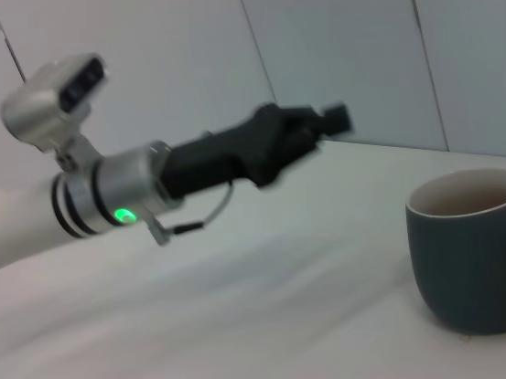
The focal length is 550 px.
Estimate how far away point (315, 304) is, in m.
0.46
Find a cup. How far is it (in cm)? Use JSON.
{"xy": [484, 251], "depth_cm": 34.2}
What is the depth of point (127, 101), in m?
0.89
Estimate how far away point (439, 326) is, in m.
0.39
